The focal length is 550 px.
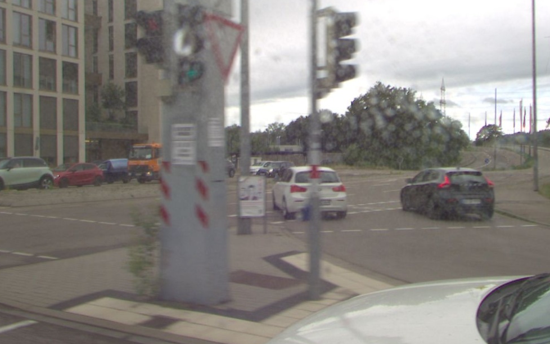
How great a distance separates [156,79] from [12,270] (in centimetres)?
6165

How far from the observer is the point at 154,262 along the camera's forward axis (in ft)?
28.1

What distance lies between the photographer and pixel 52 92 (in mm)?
53045

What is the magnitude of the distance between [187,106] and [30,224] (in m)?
9.23

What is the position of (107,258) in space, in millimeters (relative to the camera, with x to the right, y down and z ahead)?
(-2690, 1335, 8904)

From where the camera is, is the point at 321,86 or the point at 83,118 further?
the point at 83,118

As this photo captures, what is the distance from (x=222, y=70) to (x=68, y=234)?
24.5 ft

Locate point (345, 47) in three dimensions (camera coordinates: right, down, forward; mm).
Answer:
(748, -1272, 5848)

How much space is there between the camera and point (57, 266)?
8.27 meters

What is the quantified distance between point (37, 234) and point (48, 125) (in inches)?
1751

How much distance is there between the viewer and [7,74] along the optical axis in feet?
161

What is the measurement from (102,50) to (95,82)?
4181mm

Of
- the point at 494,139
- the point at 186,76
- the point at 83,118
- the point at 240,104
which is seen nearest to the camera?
the point at 186,76

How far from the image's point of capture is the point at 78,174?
32.0 meters

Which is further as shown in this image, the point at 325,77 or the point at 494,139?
the point at 494,139

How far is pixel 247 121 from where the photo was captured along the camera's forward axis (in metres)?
12.2

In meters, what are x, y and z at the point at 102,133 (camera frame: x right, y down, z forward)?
(-19.11, -4.05, 61.22)

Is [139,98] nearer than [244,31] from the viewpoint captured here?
No

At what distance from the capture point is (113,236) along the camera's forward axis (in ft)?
38.9

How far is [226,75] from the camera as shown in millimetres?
6111

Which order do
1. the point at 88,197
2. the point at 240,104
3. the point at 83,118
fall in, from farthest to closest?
the point at 83,118
the point at 88,197
the point at 240,104

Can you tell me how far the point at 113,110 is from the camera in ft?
218

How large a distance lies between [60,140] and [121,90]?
57.5ft
